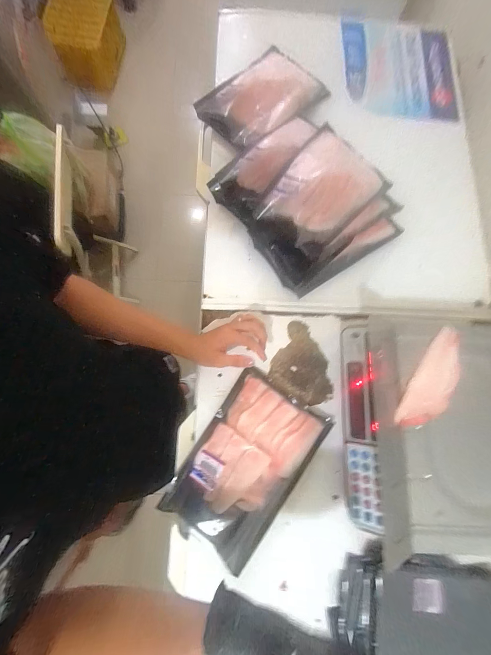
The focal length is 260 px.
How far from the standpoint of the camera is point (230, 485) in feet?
1.542

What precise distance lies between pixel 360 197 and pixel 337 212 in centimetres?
6.6

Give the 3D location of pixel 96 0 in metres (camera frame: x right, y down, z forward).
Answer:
(-0.890, -1.951, 1.552)

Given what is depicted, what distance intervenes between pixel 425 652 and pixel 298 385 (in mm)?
480

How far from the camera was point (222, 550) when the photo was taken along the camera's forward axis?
0.438 metres

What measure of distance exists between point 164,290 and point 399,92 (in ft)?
4.587

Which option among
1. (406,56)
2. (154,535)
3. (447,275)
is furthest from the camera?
(406,56)

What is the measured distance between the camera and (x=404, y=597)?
1.503 ft

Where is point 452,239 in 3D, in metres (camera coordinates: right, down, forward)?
(0.474, -0.202, 0.596)

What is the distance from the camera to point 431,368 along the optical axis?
43.0 cm

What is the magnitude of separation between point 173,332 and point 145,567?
0.375m

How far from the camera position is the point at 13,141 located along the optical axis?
1.019 m

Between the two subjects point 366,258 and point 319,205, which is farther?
point 366,258

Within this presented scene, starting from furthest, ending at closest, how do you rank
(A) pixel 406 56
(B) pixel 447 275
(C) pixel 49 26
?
(C) pixel 49 26, (A) pixel 406 56, (B) pixel 447 275

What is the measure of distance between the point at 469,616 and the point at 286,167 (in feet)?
2.874

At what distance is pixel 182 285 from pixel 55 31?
5.707 ft

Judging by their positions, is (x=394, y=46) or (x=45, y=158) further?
(x=45, y=158)

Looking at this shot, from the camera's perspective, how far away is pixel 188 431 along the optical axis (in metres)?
0.519

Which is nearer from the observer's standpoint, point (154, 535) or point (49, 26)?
point (154, 535)

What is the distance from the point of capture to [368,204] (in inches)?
21.18

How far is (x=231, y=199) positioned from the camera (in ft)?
1.834

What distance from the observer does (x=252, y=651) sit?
27.5cm

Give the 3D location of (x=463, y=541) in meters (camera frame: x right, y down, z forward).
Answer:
(0.322, 0.316, 0.385)
